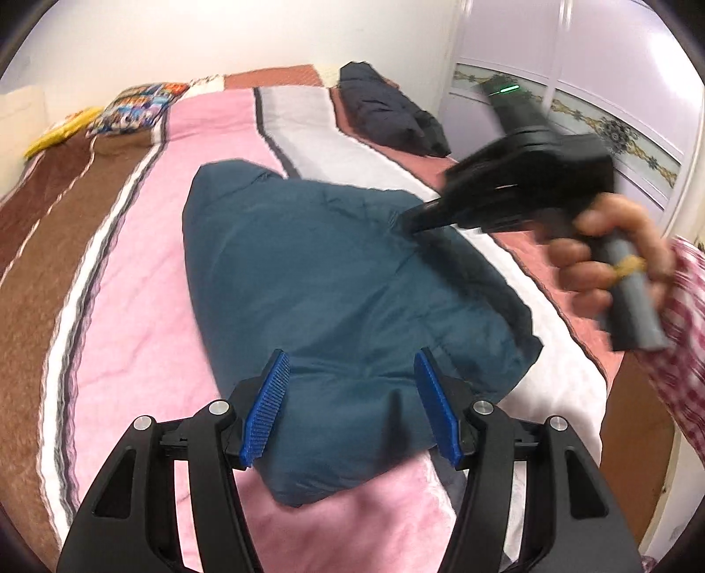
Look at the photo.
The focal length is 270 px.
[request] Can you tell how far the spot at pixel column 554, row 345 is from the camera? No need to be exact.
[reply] 308 millimetres
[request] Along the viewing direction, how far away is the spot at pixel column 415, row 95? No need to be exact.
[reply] 1505 millimetres
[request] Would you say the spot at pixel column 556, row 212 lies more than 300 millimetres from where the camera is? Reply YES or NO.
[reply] NO
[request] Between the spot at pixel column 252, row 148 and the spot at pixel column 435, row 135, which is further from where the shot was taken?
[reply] The spot at pixel column 435, row 135
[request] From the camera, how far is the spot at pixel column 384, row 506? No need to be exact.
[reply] 158 millimetres
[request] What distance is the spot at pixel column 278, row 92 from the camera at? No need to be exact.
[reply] 908 millimetres
